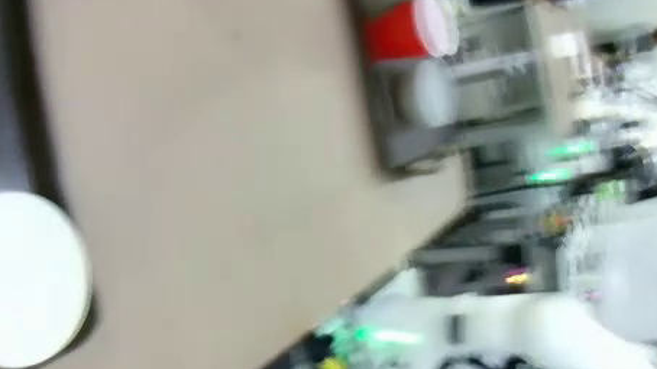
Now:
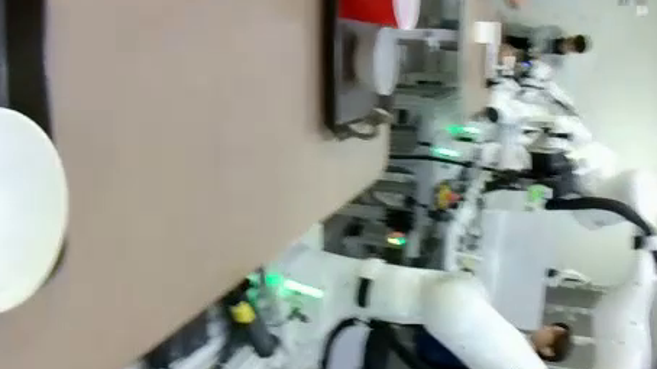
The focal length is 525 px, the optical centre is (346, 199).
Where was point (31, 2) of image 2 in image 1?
[33, 105]
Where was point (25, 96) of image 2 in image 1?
[44, 185]
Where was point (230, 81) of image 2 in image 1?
[260, 143]
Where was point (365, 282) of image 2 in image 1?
[456, 319]
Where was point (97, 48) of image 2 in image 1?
[111, 135]
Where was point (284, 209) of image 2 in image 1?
[350, 256]
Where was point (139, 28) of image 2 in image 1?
[150, 110]
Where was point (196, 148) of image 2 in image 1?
[234, 210]
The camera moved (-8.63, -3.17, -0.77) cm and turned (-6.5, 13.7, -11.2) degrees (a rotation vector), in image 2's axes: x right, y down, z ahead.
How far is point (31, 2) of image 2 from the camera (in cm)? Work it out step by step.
In image 1: (33, 105)
Lens distortion: too large to triangulate
Depth by eye ≈ 27.2 cm
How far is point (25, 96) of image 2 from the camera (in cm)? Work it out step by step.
In image 1: (44, 185)
Lens distortion: too large to triangulate
Depth by eye ≈ 29.0 cm
